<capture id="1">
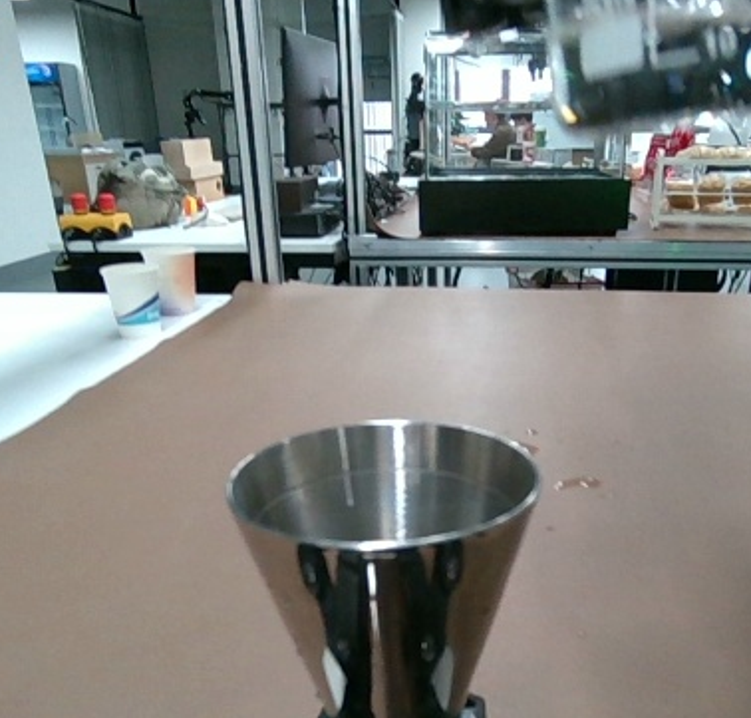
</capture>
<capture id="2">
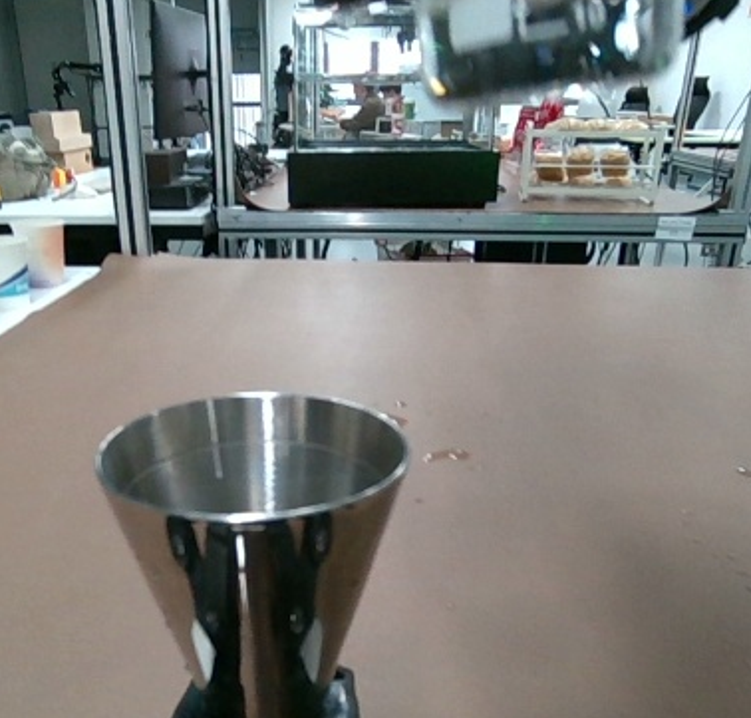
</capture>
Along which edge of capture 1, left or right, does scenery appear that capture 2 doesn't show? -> left
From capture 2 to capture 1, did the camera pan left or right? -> left
